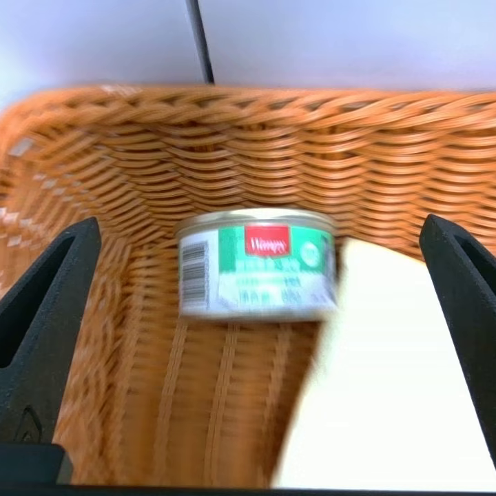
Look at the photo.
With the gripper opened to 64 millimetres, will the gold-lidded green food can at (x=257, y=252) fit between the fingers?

yes

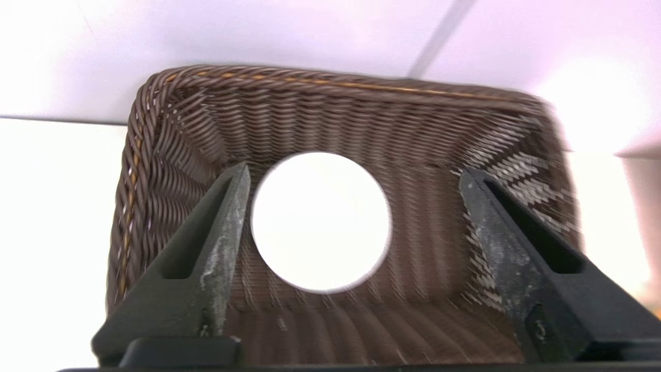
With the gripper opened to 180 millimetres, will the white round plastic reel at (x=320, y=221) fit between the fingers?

yes

